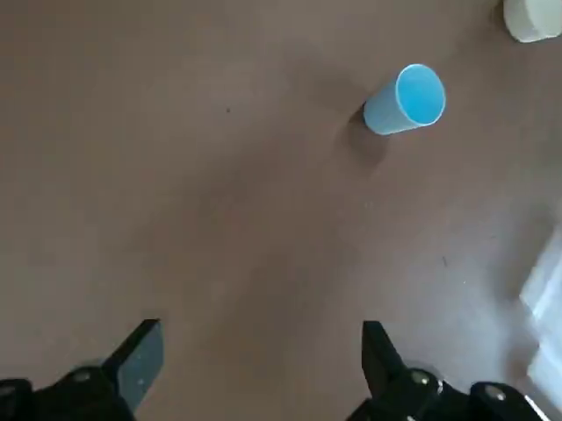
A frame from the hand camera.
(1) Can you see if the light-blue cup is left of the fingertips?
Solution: no
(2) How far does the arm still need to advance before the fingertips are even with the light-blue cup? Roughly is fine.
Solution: 33 centimeters
